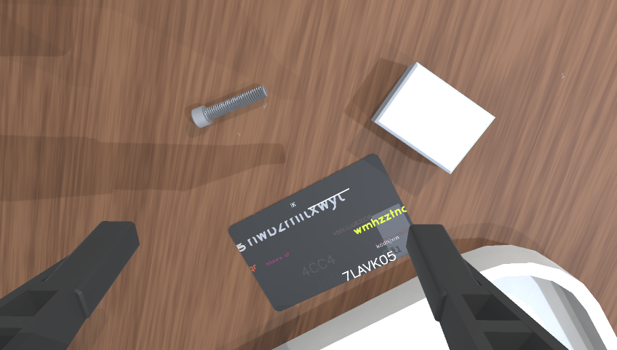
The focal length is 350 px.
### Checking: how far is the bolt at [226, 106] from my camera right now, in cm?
16.3cm

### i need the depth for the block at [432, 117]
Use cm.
14.6cm

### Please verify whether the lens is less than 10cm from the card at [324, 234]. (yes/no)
no

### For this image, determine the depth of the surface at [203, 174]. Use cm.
17.8cm

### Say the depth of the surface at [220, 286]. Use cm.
19.0cm

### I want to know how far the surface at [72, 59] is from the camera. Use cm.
17.1cm

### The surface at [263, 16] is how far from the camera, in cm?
16.0cm

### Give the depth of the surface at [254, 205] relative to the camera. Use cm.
17.9cm

